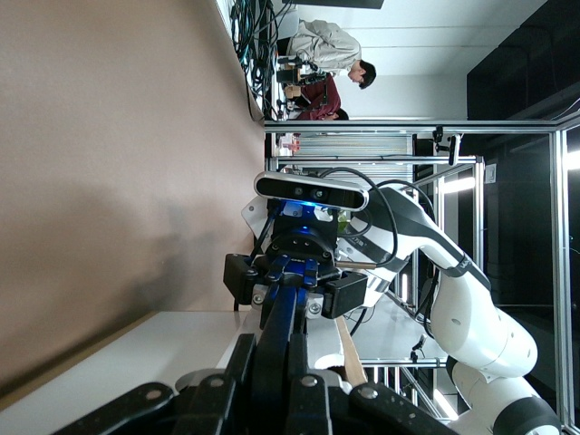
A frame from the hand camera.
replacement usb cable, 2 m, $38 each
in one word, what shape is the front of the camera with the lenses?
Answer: oval
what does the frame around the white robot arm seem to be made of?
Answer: metal, probably aluminum
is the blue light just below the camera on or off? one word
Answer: on
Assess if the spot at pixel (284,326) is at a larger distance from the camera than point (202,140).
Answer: no
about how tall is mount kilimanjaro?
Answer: about 5,895 metres
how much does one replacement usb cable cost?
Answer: one replacement usb cable costs $38.
